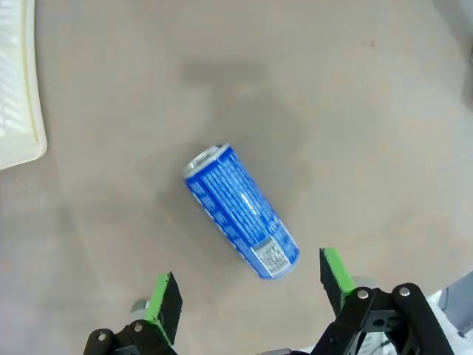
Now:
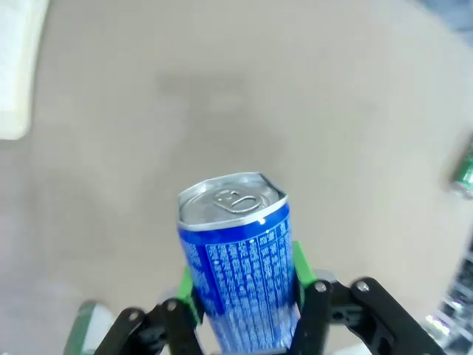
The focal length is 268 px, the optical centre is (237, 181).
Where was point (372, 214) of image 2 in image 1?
[405, 152]
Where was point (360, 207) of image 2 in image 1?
[390, 146]
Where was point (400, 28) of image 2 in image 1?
out of view
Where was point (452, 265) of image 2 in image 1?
out of view
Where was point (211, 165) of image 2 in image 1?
[227, 130]
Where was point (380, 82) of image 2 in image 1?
[379, 15]
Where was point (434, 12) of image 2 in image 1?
out of view
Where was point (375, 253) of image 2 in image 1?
[416, 193]
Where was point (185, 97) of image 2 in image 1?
[187, 71]
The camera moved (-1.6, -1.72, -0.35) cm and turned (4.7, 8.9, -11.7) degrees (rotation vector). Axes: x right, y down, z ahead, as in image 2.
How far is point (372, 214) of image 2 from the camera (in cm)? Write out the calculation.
In image 1: (405, 152)
Lens distortion: too large to triangulate
Depth ≈ 33.2 cm
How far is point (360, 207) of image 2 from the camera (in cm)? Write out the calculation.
In image 1: (390, 146)
Lens distortion: too large to triangulate
Depth ≈ 32.3 cm
